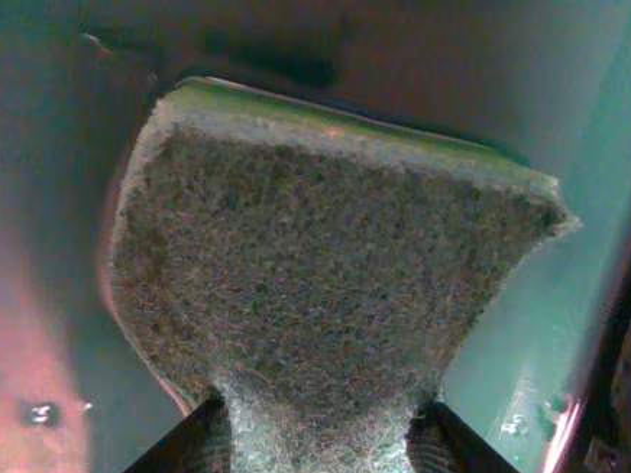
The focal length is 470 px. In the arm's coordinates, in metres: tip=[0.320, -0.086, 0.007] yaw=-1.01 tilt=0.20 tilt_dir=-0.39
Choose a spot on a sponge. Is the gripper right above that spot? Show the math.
Sponge: at (326, 232)
Going straight down, the gripper lands at: (320, 427)
Error right in the image ≈ 0.000 m
Error up in the image ≈ 0.041 m
Image right, in the arm's axes = (cos(yaw), sin(yaw)) = (cos(-1.01), sin(-1.01)) = (0.532, -0.847)
Image up, in the arm's axes = (-sin(yaw), cos(yaw)) = (0.847, 0.532)
Move = error right × image right + error up × image up = 0.000 × (0.532, -0.847) + 0.041 × (0.847, 0.532) = (0.035, 0.022) m
Goal = tip + move = (0.320, -0.086) + (0.035, 0.022) = (0.355, -0.064) m
Distance to move = √(0.035² + 0.022²) = 0.041 m
Lined up (within 0.02 m)? 0.041 ≥ 0.02, so no
